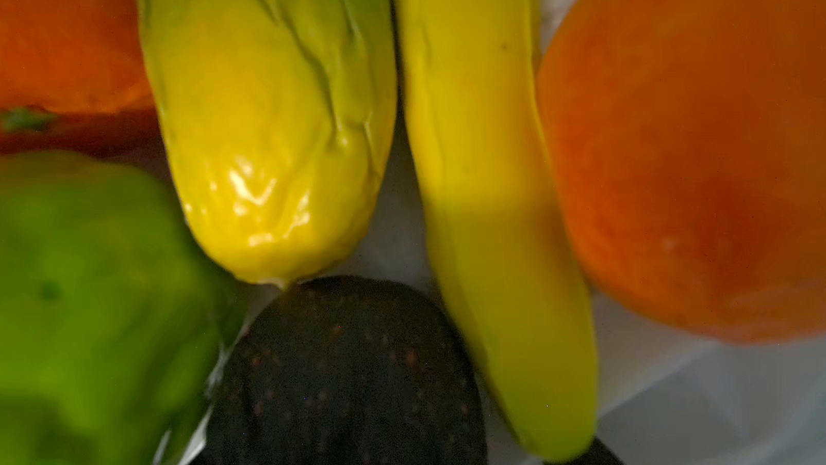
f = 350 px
**Counting the dark avocado seen at (347, 394) and the green fruit seen at (41, 326), how many lie further left in the image than the green fruit seen at (41, 326): one or none?**
none

**With col = 1 - int(2 * x / width), which index would the green fruit seen at (41, 326) get, column 0 or column 1?**
column 1

**If the image is rotated 180 degrees, which side of the yellow-green mango seen at (266, 110) does the banana seen at (492, 218) end up on: right or left?**
left

**Reading the picture downward from its upper edge, which comes last, the yellow-green mango seen at (266, 110) or the banana seen at (492, 218)?**
the banana

**Scanning the image column by column from right to left, which do you reach first, the dark avocado seen at (347, 394) or the banana seen at (492, 218)?**
the banana

